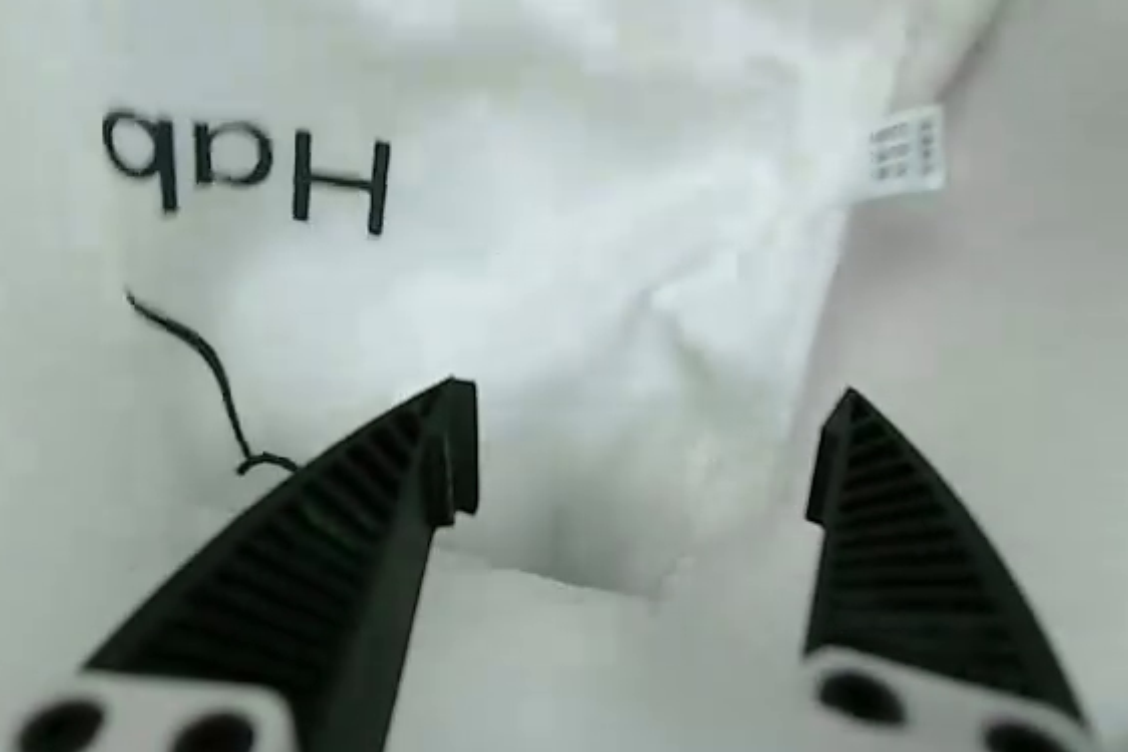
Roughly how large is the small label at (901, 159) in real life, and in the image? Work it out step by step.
Actual size ≈ 1.6 cm
Edge pixels: (899, 113), (904, 193)
Apparent size = sqrt((904 - 899)^2 + (193 - 113)^2) = 80 px
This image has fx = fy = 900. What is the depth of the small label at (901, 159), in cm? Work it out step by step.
Depth = focal length * actual size / apparent size = 900 * 1.6 / 80 = 18.0 cm
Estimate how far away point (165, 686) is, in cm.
7.6
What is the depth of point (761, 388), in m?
0.197
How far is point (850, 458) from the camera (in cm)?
10.9
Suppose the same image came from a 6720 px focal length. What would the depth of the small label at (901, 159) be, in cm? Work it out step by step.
Depth = focal length * actual size / apparent size = 6720 * 1.6 / 80 = 134.4 cm
